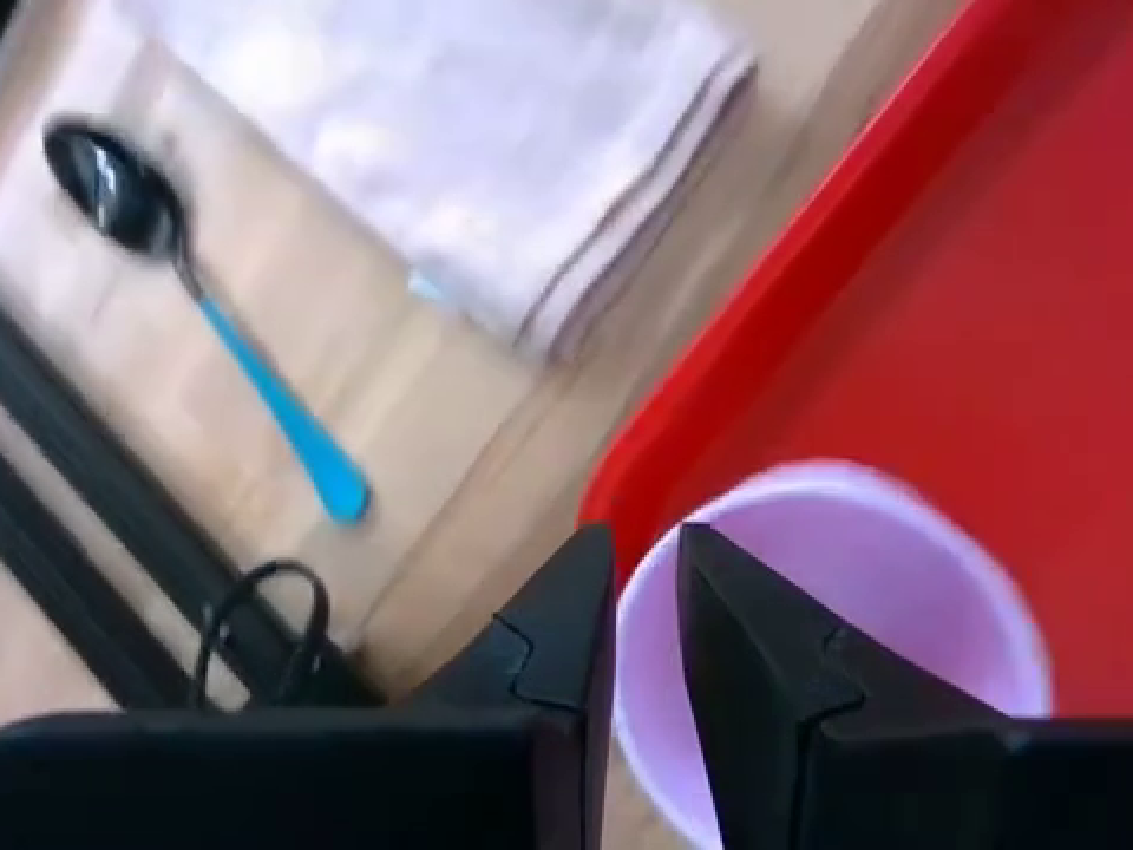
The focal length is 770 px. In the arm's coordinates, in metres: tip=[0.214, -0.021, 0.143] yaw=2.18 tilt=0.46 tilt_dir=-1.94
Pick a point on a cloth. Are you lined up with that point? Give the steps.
Cloth: at (496, 121)
Where the gripper would land: (738, 503)
Gap right in the picture ~ -0.081 m
Gap up in the picture ~ 0.133 m
Picture right, in the arm's axes = (cos(yaw), sin(yaw)) = (cos(2.18), sin(2.18)) = (-0.572, 0.820)
Picture up, in the arm's axes = (-sin(yaw), cos(yaw)) = (-0.820, -0.572)
Move = gap right * picture right + gap up * picture up = -0.081 * (-0.572, 0.820) + 0.133 * (-0.820, -0.572) = (-0.063, -0.142) m
New position = tip + move = (0.214, -0.021) + (-0.063, -0.142) = (0.151, -0.163) m
Length of the move = sqrt((-0.063)**2 + (-0.142)**2) = 0.155 m
Lined up (within 0.02 m)? 0.155 >= 0.02, so no
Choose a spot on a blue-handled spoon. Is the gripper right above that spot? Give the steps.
Blue-handled spoon: at (114, 180)
Where the gripper would land: (738, 503)
Gap right in the picture ~ -0.244 m
Gap up in the picture ~ 0.126 m
Picture right, in the arm's axes = (cos(yaw), sin(yaw)) = (cos(2.18), sin(2.18)) = (-0.572, 0.820)
Picture up, in the arm's axes = (-sin(yaw), cos(yaw)) = (-0.820, -0.572)
Move = gap right * picture right + gap up * picture up = -0.244 * (-0.572, 0.820) + 0.126 * (-0.820, -0.572) = (0.036, -0.272) m
New position = tip + move = (0.214, -0.021) + (0.036, -0.272) = (0.250, -0.293) m
Length of the move = sqrt(0.036**2 + (-0.272)**2) = 0.274 m
Lined up (within 0.02 m)? 0.274 >= 0.02, so no
